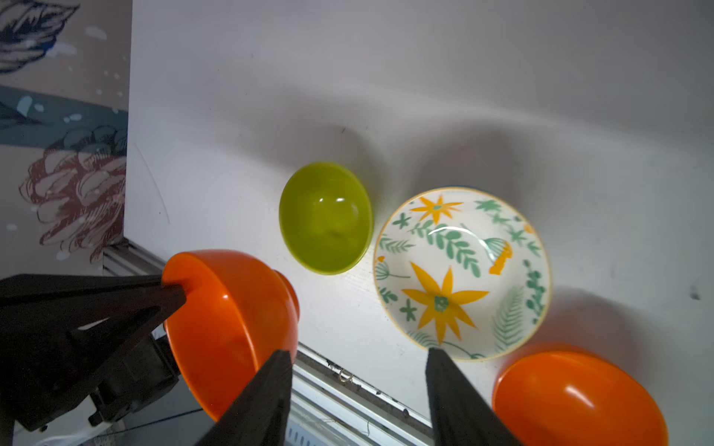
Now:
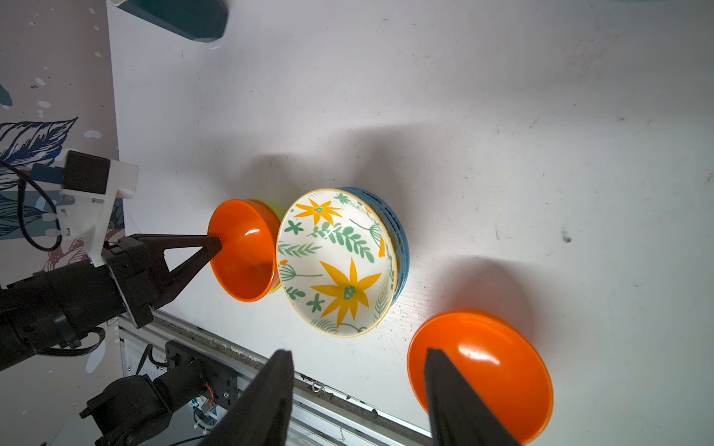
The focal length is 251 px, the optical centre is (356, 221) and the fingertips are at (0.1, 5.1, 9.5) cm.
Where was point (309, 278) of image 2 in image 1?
[400, 279]
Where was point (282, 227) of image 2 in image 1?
[392, 219]
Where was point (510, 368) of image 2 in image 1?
[609, 415]
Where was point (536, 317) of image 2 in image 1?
[642, 367]
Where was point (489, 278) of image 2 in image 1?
[591, 315]
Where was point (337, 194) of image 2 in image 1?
[486, 199]
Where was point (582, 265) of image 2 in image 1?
[702, 326]
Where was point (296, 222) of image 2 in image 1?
[407, 216]
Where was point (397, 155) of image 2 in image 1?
[514, 159]
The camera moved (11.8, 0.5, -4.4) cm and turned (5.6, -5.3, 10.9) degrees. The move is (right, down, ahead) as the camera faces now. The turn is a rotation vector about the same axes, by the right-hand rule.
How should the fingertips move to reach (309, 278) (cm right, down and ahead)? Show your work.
In image 1: (400, 279)
Lens distortion: small
With the camera's turn undone = (400, 279) rotated by (-5.6, 5.3, -10.9) degrees = (439, 295)
Parallax in x = 439 - 309 = 130 px
Pixels from centre = 439 - 356 = 83 px
Depth = (focal length * move right - pixels from centre * move ahead) / parallax = (251 * 11.8 - 83 * (-4.4)) / 130 = (2961.8 - (-365.2)) / 130 = 3327 / 130 = 25.6 cm
Right of the camera ≈ -4.8 cm
Down from the camera ≈ 5.4 cm
Offset = (right, down, depth) - fingertips = (-4.8, 5.4, 25.6) - (0.1, 5.1, 9.5) = (-4.9, 0.3, 16.1) cm
Between the fingers? no
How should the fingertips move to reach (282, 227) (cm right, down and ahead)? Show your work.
In image 1: (392, 219)
Lens distortion: small
With the camera's turn undone = (392, 219) rotated by (-5.6, 5.3, -10.9) degrees = (417, 234)
Parallax in x = 417 - 282 = 135 px
Pixels from centre = 417 - 356 = 61 px
Depth = (focal length * move right - pixels from centre * move ahead) / parallax = (251 * 11.8 - 61 * (-4.4)) / 135 = (2961.8 - (-268.4)) / 135 = 3230.2 / 135 = 23.9 cm
Right of the camera = (x - centre x) * depth / focal length = (282 - 356) * 23.9 / 251 = -7.0 cm
Down from the camera = (y - centre y) * depth / focal length = (227 - 221) * 23.9 / 251 = 0.6 cm
Offset = (right, down, depth) - fingertips = (-7.0, 0.6, 23.9) - (0.1, 5.1, 9.5) = (-7.1, -4.5, 14.4) cm
Between the fingers? no
